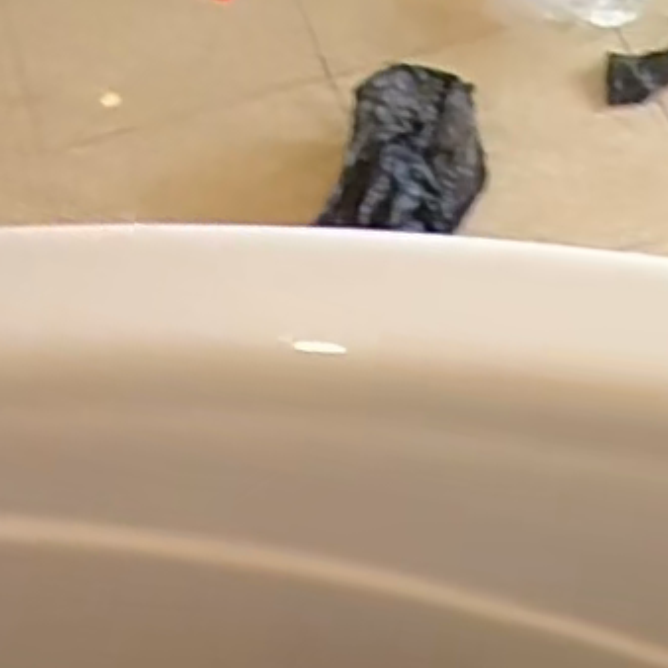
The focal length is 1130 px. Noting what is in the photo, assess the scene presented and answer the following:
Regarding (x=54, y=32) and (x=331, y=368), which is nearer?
(x=331, y=368)

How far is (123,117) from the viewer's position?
44.36 inches

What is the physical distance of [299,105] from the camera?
3.712 feet

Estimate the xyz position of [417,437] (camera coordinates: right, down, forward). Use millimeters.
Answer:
(43, 53, 574)

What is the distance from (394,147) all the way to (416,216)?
0.079 meters

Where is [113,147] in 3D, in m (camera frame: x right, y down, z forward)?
(-0.212, -0.180, 1.108)

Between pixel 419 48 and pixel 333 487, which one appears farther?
pixel 419 48

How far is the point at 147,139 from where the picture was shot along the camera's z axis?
111.1 cm

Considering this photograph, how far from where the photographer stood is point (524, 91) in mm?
1116

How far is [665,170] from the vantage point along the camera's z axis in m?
1.052

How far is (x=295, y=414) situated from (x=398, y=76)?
55.5 cm

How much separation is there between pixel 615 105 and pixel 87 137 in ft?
1.685

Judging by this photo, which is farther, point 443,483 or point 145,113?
point 145,113

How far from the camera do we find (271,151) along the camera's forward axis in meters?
1.105

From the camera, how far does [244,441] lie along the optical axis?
567mm

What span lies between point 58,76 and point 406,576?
2.441ft

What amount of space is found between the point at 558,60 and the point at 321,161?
0.261 m

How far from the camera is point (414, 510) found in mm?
585

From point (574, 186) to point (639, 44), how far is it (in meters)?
0.190

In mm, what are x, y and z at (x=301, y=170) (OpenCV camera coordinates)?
(-31, -157, 1094)

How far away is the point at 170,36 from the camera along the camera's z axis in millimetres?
1175
